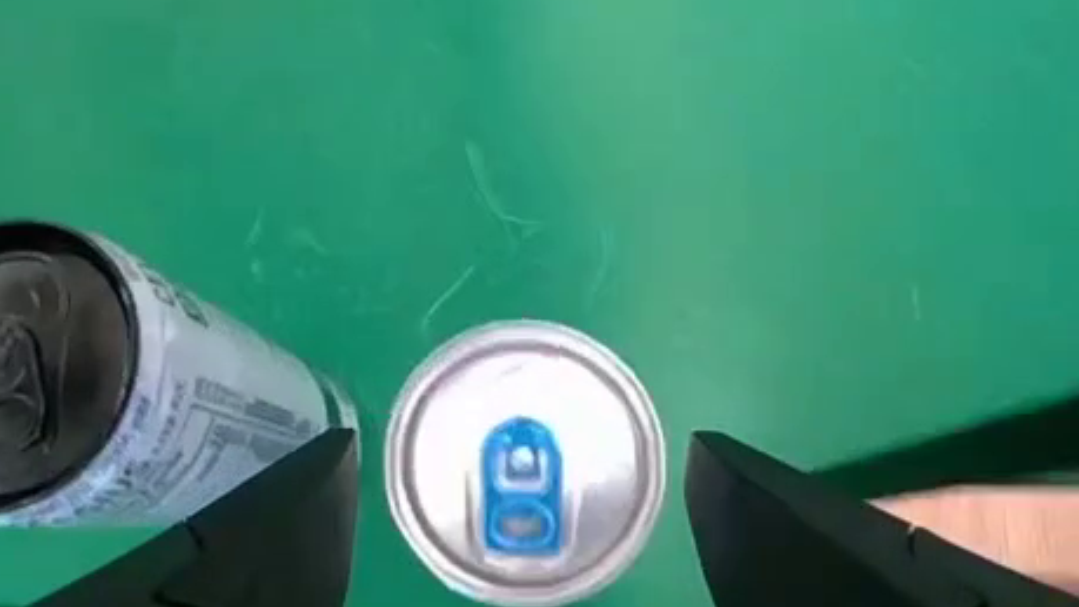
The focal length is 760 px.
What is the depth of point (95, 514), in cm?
14.1
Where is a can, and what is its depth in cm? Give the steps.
Location: (523, 443)
Edge pixels: (386, 464), (664, 464)
Apparent size = 664 − 386 = 278 px
Real size ≈ 5.0 cm
Distance = focal length × real size ÷ apparent size = 760 × 5.0 ÷ 278 = 13.7 cm
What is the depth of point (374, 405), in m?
0.286
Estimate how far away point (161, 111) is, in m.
0.332
